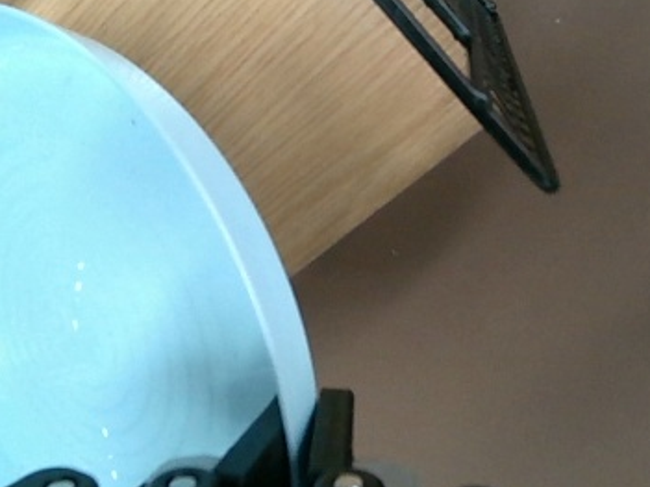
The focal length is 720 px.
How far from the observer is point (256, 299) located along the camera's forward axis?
0.454 ft

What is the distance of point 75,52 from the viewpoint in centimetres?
16.7

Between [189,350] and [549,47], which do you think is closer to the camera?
[189,350]

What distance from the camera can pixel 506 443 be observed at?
507mm

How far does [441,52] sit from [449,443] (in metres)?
0.412

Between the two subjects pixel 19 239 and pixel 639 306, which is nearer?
pixel 19 239

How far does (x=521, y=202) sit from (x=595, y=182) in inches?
1.74

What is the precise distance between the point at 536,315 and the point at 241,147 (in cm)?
26.5

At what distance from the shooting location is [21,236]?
0.696ft

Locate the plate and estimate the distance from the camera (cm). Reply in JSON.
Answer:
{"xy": [65, 302], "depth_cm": 21.3}

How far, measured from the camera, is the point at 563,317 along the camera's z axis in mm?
454

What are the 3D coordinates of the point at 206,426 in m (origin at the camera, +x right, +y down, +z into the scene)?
(-0.030, 0.047, 0.191)

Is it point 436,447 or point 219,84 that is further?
point 436,447

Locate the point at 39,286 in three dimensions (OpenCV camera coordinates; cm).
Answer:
(-8.4, 1.2, 21.6)

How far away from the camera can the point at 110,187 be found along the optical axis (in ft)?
0.601

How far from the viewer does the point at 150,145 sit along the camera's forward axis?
0.167 meters

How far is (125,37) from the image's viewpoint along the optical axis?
0.831 feet
